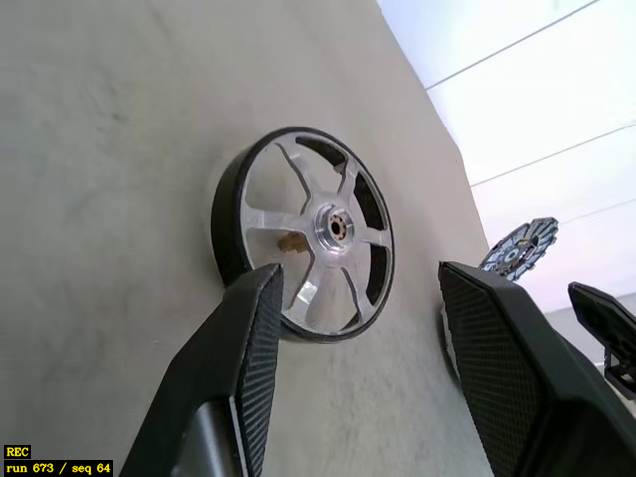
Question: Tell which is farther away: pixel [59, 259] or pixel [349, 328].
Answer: pixel [349, 328]

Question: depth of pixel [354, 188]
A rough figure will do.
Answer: approx. 0.17 m

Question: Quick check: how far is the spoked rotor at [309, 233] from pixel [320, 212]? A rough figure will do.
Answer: approx. 0.01 m

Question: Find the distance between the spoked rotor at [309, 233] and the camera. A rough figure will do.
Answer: approx. 0.15 m

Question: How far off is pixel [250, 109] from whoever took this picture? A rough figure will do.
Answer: approx. 0.19 m

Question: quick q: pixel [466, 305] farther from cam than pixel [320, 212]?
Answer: no

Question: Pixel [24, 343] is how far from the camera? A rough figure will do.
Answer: approx. 0.08 m

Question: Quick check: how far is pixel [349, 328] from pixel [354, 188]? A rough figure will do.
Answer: approx. 0.06 m

